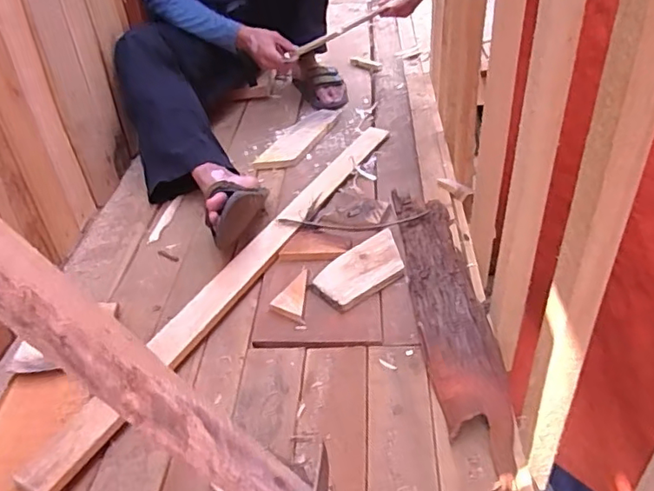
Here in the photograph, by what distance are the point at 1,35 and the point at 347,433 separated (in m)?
0.776

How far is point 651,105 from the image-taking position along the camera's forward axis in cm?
37.4

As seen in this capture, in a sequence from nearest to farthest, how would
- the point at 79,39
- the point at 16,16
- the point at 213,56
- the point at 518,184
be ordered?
the point at 518,184 → the point at 16,16 → the point at 79,39 → the point at 213,56

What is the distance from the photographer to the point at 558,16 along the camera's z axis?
0.551m

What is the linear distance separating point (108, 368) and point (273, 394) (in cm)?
42.4

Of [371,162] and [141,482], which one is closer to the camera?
[141,482]

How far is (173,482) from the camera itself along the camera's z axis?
68.4 cm

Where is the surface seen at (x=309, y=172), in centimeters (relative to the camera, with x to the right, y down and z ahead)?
(-3.8, -16.0, 120.7)

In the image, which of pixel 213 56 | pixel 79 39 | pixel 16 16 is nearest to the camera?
pixel 16 16

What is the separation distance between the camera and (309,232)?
3.271ft

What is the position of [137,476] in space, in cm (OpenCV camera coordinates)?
(-22.6, 27.4, 69.2)

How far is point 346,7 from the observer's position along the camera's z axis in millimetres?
2080

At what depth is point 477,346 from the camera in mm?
748

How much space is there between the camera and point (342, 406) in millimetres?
751

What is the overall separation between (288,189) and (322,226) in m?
0.193

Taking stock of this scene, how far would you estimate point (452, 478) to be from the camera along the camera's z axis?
2.178ft

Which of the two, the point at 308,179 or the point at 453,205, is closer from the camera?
the point at 453,205

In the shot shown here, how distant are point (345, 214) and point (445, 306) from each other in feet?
0.980

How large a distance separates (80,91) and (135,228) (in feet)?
0.923

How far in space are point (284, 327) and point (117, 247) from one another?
39.2 cm

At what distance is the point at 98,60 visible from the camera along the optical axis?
1.122 m

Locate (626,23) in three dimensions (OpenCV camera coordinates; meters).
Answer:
(0.206, -0.153, 0.369)

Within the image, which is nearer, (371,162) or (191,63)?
(371,162)
